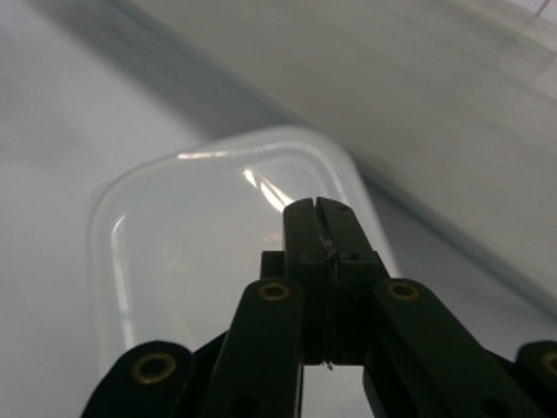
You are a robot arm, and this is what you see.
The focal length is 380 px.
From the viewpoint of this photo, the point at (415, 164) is 0.21 m away.
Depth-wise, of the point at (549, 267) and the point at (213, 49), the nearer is the point at (549, 267).
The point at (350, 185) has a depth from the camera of 0.22 m.
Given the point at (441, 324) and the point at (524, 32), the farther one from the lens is the point at (524, 32).
